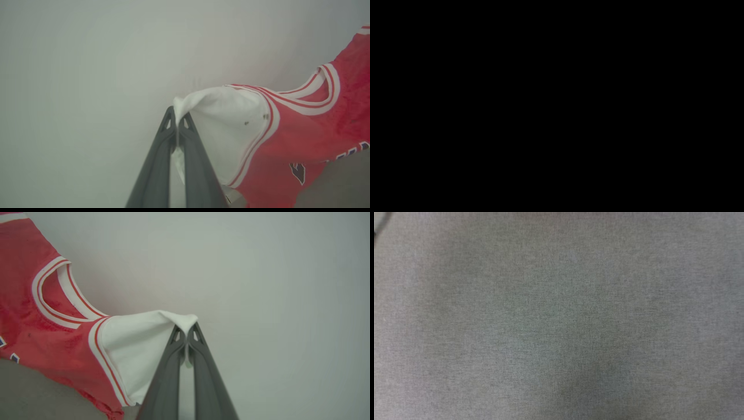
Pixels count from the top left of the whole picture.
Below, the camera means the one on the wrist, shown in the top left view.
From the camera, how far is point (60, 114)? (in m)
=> About 0.252 m
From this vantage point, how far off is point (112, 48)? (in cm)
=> About 23.5 cm
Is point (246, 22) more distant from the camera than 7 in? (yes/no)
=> Yes
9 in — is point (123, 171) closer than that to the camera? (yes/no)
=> No
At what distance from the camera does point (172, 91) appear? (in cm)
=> About 28.6 cm
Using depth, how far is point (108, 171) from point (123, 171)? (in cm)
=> About 3.2 cm
